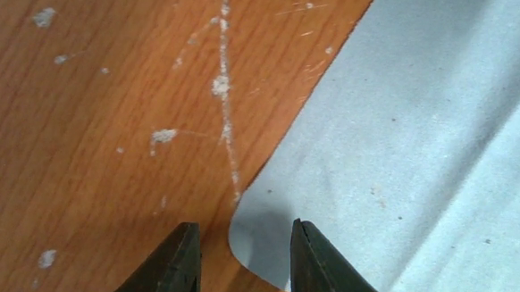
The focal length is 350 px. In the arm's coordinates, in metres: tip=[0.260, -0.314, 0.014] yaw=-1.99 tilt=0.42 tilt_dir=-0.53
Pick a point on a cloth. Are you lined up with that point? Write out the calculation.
Cloth: at (402, 156)
Where the gripper would land: (244, 236)
Error right in the image ≈ 0.046 m
Error up in the image ≈ 0.023 m
Image right, in the arm's axes = (cos(yaw), sin(yaw)) = (cos(-1.99), sin(-1.99)) = (-0.407, -0.913)
Image up, in the arm's axes = (-sin(yaw), cos(yaw)) = (0.913, -0.407)
Move = error right × image right + error up × image up = 0.046 × (-0.407, -0.913) + 0.023 × (0.913, -0.407) = (0.002, -0.051) m
Target = tip + move = (0.260, -0.314) + (0.002, -0.051) = (0.262, -0.365) m
Distance to move = √(0.002² + (-0.051)²) = 0.051 m
Lined up (within 0.02 m)? 0.051 ≥ 0.02, so no
